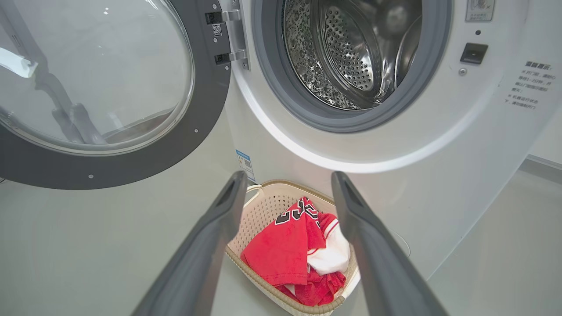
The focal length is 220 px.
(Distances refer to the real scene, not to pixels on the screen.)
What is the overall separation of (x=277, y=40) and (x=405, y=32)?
1.257 feet

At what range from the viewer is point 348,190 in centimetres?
10.0

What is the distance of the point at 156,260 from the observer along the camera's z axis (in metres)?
0.56

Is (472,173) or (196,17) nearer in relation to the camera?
(472,173)

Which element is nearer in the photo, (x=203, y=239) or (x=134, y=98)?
(x=203, y=239)

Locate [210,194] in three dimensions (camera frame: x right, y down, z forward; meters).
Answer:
(-0.240, 0.070, 0.730)

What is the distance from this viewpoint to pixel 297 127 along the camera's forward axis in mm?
472

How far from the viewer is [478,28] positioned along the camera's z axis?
0.22 metres

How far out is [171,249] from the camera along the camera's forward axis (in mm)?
579

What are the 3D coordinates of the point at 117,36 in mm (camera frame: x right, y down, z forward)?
(-239, -200, 301)

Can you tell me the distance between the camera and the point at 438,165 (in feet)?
1.01

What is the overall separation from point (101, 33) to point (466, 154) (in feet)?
1.74

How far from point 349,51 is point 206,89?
0.51 meters

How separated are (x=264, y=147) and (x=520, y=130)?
0.46m

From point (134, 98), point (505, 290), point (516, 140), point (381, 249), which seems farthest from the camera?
point (505, 290)

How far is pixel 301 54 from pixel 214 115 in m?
0.38

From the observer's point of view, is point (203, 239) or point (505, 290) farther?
point (505, 290)

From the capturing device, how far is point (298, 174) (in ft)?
1.74

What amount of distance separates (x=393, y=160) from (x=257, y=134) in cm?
32.0

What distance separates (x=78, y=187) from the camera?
36.1 centimetres

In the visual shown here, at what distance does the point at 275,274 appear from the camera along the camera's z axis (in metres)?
0.42

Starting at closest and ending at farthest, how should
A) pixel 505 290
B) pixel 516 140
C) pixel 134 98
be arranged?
pixel 516 140 < pixel 134 98 < pixel 505 290

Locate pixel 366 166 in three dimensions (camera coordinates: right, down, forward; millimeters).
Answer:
(160, -13, 404)
